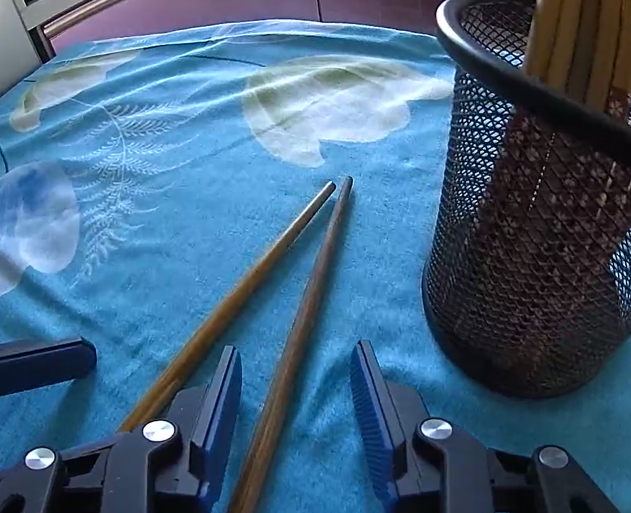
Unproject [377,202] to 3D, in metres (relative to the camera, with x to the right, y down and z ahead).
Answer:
(0.027, -0.024, 0.174)

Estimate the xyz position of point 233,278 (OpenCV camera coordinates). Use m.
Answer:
(-0.032, 0.009, 0.156)

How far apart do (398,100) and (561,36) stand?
0.469 feet

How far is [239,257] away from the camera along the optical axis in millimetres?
162

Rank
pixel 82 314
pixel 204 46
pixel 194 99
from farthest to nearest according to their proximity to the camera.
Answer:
pixel 204 46 > pixel 194 99 > pixel 82 314

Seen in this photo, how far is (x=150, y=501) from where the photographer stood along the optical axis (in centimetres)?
5.9

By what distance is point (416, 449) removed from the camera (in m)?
0.08

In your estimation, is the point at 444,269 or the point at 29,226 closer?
the point at 444,269

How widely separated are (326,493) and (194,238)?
0.390 ft

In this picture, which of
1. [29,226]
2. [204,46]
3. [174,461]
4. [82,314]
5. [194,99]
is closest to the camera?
[174,461]

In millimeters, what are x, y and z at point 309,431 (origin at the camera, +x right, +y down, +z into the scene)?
(-1, 54, 115)

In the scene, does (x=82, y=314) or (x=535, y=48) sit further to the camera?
(x=82, y=314)

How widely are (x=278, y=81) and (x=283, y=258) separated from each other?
15.1cm

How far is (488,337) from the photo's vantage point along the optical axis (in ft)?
0.35

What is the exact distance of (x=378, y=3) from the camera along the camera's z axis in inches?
47.25

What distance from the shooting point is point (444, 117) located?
0.21m

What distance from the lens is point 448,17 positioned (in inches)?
2.84

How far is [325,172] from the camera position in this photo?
189 mm

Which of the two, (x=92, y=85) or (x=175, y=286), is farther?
(x=92, y=85)

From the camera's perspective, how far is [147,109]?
257mm

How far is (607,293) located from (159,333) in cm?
14.6

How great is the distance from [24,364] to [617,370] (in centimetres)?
21.4

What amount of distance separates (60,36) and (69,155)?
473mm
